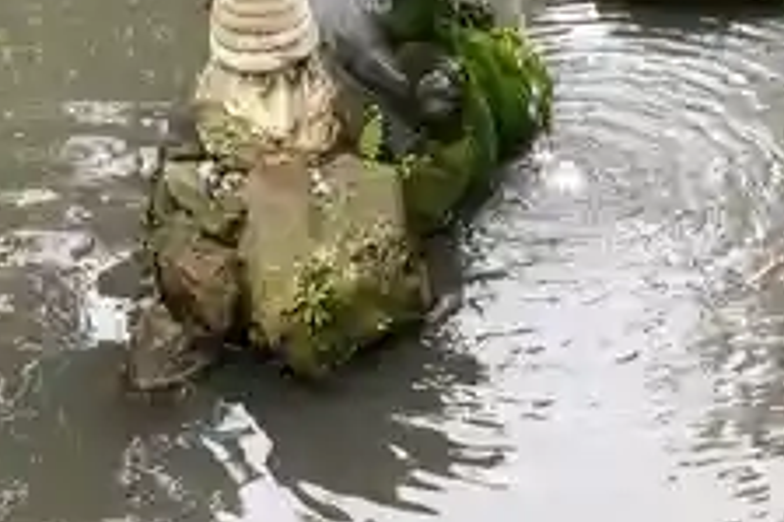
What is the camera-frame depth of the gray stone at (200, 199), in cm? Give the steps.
Opposite edges: (156, 202), (243, 202)
Real size parallel to the image plane ≈ 20.5 cm
Size in the image = 243 - 156 = 87 px
Focal length ≈ 1840 px
Distance from the camera = focal length * real size / size in the image = 1840 * 20.5 / 87 = 433.6 cm
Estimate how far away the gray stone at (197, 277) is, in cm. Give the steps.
Opposite edges: (174, 215), (225, 340)
Real size parallel to the image plane ≈ 31.2 cm
Size in the image = sqrt((225 - 174)^2 + (340 - 215)^2) = 135 px
Distance from the camera = focal length * real size / size in the image = 1840 * 31.2 / 135 = 425.2 cm
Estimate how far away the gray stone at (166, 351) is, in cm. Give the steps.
Opposite edges: (154, 296), (154, 393)
Real size parallel to the image plane ≈ 22.7 cm
Size in the image = 393 - 296 = 97 px
Distance from the camera = focal length * real size / size in the image = 1840 * 22.7 / 97 = 430.6 cm
